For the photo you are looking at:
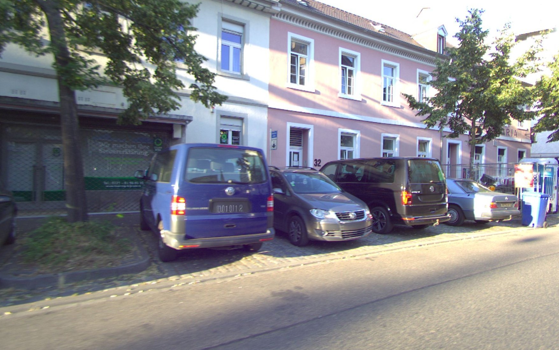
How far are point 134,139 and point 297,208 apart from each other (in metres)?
7.77

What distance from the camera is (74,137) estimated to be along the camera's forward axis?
5.81 m

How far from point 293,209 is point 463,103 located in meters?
11.1

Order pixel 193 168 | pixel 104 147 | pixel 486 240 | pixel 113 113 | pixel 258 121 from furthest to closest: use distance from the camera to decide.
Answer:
1. pixel 258 121
2. pixel 104 147
3. pixel 113 113
4. pixel 486 240
5. pixel 193 168

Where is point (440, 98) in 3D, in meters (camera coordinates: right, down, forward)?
(6.72, -3.05, 13.05)

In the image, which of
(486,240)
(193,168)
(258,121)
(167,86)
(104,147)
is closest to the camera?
(193,168)

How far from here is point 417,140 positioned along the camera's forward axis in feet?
62.1

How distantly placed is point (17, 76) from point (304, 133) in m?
10.5

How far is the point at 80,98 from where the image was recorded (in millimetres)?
9919

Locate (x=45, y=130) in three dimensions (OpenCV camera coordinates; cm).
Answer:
(-761, -138, 1010)

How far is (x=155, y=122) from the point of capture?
10917mm

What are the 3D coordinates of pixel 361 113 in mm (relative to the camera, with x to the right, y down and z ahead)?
(4220, -3061, 16120)

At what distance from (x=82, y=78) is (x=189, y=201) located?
3.37 metres

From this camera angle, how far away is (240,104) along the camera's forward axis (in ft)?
41.8

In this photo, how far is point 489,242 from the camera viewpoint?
7135mm

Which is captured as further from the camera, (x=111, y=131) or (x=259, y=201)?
(x=111, y=131)

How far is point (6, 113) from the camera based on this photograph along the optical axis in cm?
880

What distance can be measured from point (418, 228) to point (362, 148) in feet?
26.4

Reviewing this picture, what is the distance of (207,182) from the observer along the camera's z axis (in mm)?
4898

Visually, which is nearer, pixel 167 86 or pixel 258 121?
pixel 167 86

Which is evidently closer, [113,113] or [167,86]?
[167,86]

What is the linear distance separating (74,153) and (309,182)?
18.0 feet

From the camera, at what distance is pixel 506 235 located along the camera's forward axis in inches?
321
